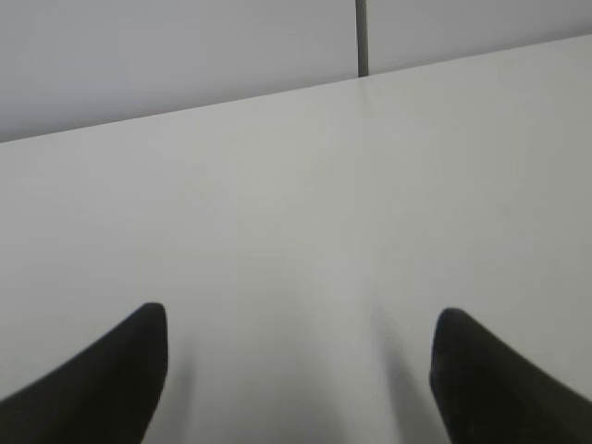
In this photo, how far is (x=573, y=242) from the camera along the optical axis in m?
0.201

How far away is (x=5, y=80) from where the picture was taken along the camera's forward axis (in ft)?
1.129

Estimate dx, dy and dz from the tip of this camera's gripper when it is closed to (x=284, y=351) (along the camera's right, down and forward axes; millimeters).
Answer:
(-7, 24, 55)

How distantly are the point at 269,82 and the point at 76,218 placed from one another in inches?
7.37

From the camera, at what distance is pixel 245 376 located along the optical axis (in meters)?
0.169

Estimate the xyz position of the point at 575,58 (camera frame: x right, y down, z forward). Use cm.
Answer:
(21.1, -11.1, 34.5)

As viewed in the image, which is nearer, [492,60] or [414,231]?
[414,231]

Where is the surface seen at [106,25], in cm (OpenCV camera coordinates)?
(-13.6, -13.1, 33.0)

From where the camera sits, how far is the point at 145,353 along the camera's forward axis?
0.102 metres

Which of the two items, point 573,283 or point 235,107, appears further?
point 235,107

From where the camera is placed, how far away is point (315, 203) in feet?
0.811

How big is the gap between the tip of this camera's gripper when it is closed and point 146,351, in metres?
0.040

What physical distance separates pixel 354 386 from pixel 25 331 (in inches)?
5.69

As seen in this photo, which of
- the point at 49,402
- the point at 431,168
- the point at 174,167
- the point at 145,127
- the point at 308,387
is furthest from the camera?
the point at 145,127

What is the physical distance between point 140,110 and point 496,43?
11.83 inches

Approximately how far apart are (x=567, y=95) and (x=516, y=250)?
16.1 centimetres

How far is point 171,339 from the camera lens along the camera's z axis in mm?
187

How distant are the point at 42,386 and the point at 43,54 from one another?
0.327 metres

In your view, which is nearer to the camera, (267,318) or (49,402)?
(49,402)

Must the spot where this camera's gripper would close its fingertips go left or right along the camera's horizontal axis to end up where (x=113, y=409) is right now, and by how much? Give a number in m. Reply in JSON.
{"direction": "left", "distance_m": 0.037}

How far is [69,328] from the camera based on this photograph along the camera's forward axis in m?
0.199

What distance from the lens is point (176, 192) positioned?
272mm

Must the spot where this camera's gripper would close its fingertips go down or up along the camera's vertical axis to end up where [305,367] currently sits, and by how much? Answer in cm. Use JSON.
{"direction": "down", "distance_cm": 2.8}

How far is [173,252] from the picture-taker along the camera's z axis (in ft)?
0.754

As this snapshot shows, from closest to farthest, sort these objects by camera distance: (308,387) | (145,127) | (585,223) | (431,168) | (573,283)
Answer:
(308,387)
(573,283)
(585,223)
(431,168)
(145,127)

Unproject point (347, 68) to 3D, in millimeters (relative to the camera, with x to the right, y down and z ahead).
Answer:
(42, -113, 375)

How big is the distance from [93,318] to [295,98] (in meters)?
0.223
